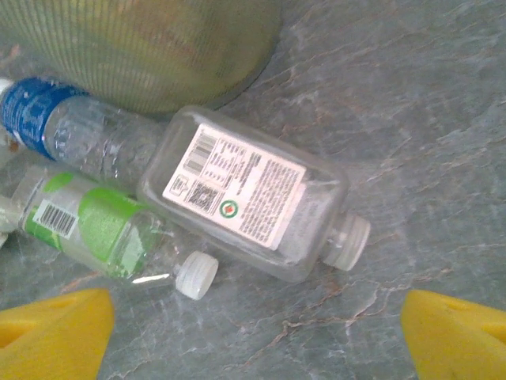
Carrying the white cap at column 198, row 272 to the blue label means a horizontal move to the left in the frame.
Looking at the image, the white cap at column 198, row 272 is positioned relative to the blue label in this vertical direction: down.
